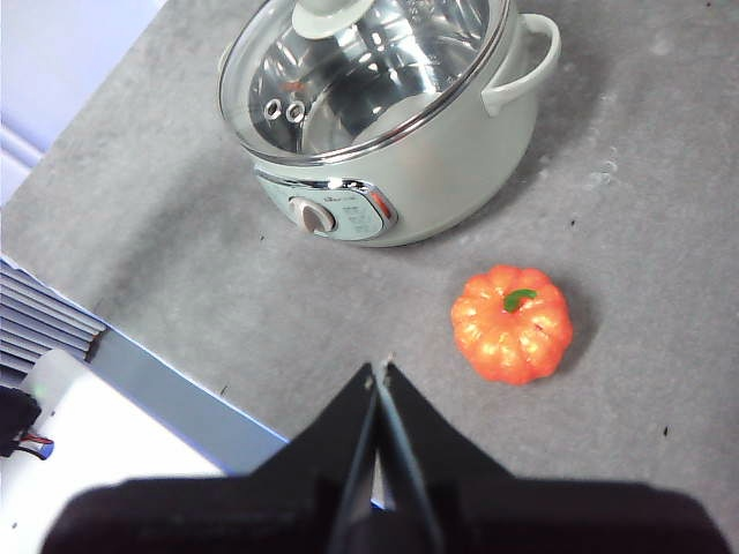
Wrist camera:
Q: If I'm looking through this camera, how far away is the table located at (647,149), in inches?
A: Estimated at 16 inches.
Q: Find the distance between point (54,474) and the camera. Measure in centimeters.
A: It's 49 centimeters away.
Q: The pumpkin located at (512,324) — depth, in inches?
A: 13 inches, roughly.
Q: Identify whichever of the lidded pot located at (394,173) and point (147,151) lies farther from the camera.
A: Point (147,151) is further away.
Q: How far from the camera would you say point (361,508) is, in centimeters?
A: Its depth is about 10 centimeters.
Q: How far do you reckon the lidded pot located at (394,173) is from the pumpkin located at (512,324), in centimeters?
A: approx 13 centimeters
